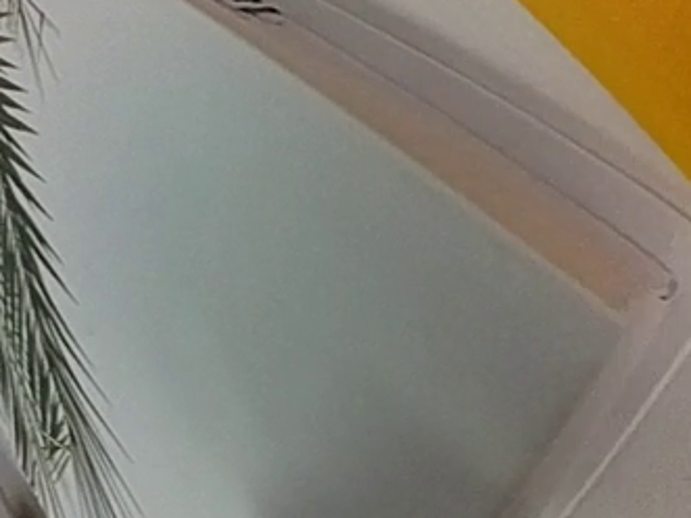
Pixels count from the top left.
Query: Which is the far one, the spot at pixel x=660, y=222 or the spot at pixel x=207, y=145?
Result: The spot at pixel x=207, y=145
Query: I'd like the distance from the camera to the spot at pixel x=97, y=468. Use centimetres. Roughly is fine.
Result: 16 centimeters
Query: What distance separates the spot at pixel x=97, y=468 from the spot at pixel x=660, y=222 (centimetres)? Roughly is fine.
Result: 14 centimeters
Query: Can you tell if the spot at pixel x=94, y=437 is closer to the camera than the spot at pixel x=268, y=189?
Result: No
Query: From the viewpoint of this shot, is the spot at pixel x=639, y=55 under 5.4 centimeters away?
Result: No
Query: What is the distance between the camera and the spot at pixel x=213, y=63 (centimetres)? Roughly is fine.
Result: 12 centimeters
